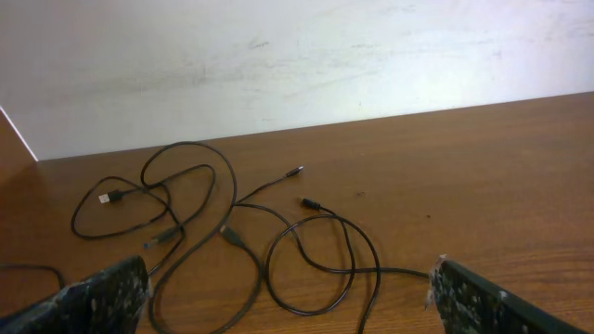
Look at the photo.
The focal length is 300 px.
fingertip distance (the small plug at (298, 170)): 38 cm
